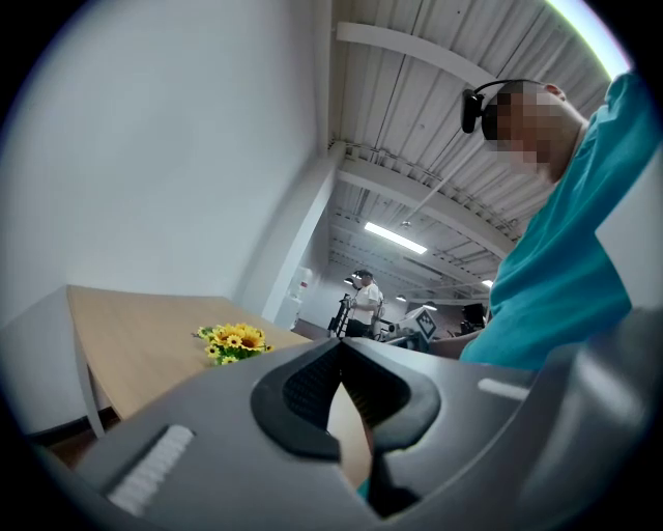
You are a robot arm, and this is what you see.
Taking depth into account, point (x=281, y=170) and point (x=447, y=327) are six hundred twenty-five centimetres apart.
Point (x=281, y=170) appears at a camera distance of one hundred fifteen centimetres.
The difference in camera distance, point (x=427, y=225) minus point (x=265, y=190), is one hundred sixty-six centimetres.
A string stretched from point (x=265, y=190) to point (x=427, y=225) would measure two hundred eighty-eight centimetres.
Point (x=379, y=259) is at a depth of four hundred seventy-five centimetres.
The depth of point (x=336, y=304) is four hundred fifty-eight centimetres.
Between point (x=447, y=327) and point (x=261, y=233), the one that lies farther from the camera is point (x=447, y=327).
